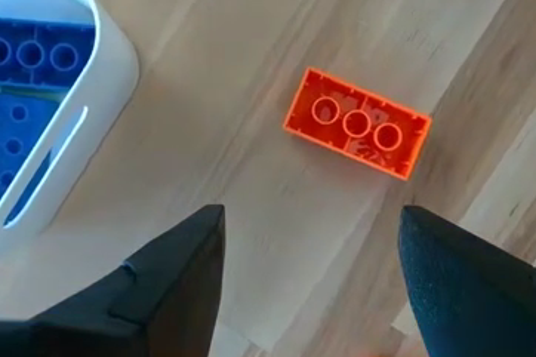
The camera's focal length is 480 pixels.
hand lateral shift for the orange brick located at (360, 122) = right 3.0 centimeters
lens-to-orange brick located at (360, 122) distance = 23.2 centimeters
